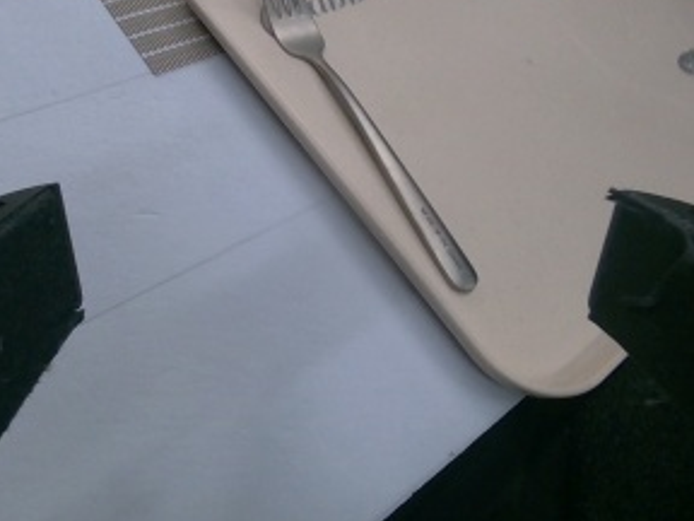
point (121, 88) observed depth:
8 inches
viewer distance to point (314, 271):
8 inches
camera-nearest of the tray located at (557, 97) and the fork located at (367, 133):
the fork
point (666, 119) or point (456, 411) farther away:
point (666, 119)
point (271, 413) camera depth:
7 inches
point-to-point distance the fork located at (367, 133)–the tray located at (557, 97):
5 inches
